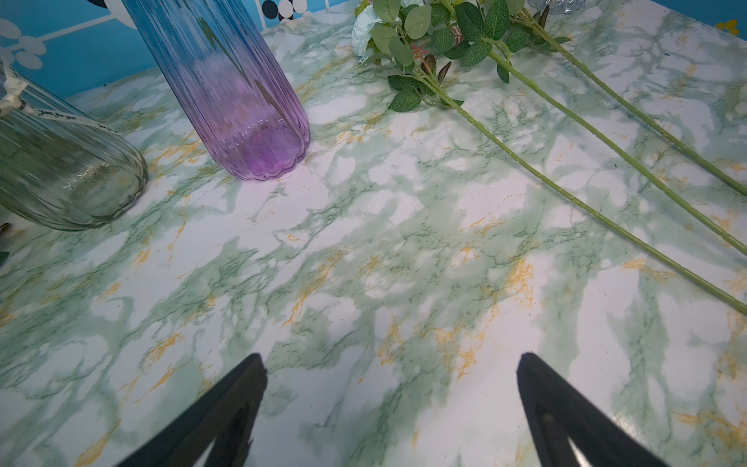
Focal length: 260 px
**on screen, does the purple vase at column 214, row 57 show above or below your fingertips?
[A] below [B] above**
B

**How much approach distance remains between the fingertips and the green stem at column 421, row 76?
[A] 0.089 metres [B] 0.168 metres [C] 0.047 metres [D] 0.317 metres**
D

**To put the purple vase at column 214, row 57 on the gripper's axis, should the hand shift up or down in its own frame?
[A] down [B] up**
B

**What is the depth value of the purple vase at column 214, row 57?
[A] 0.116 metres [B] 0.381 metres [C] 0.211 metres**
C

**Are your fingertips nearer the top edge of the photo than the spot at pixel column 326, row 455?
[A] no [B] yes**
B

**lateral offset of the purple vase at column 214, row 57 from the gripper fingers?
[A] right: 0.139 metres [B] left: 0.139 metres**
B

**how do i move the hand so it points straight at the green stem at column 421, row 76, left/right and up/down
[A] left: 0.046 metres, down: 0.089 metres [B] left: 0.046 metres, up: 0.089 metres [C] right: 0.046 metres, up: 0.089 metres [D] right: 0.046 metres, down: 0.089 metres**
C

